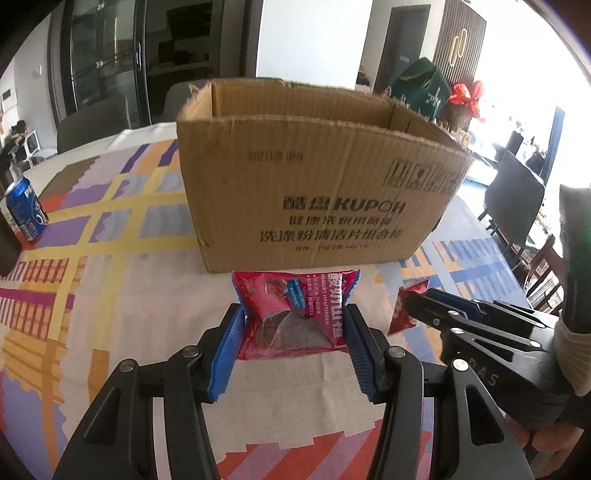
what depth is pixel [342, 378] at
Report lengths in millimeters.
Maybe 163 mm.
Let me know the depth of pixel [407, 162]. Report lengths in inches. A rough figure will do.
Around 5 in.
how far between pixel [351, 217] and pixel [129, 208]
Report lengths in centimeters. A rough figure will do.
Around 29 cm.
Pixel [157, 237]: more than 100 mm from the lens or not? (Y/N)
Y
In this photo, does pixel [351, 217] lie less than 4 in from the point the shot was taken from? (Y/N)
N
